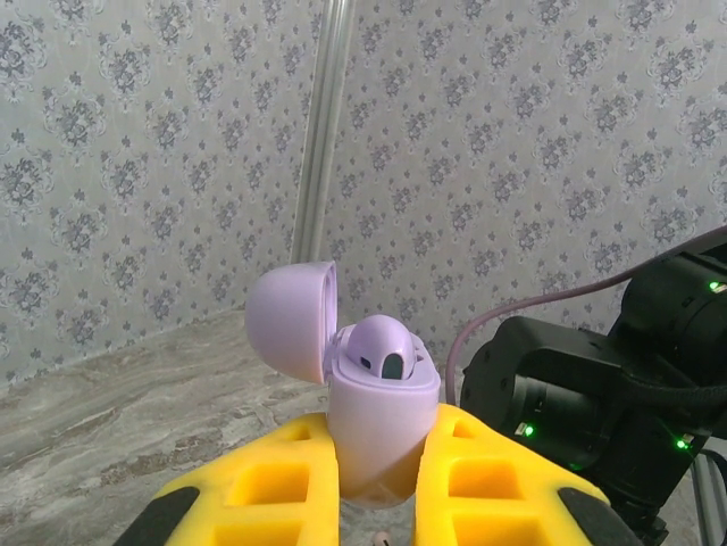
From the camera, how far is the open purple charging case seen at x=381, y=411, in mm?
74 mm

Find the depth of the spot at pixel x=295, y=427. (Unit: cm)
8.1 cm

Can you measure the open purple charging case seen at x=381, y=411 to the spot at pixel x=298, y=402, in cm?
52.6 cm

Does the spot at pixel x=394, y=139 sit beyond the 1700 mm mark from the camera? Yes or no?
no

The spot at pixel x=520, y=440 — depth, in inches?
8.6 in

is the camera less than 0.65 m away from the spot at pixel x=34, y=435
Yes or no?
yes

